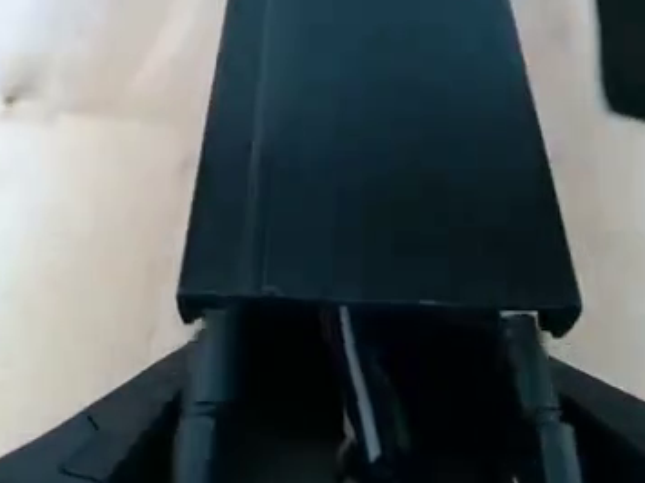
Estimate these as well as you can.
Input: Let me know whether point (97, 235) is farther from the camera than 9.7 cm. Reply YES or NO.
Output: YES
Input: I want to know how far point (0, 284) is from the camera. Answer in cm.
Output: 14.8 cm
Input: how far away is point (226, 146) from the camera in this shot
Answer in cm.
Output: 9.4 cm
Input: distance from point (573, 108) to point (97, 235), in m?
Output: 0.153 m
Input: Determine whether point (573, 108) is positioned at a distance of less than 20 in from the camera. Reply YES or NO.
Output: YES
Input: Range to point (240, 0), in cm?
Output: 11.2 cm
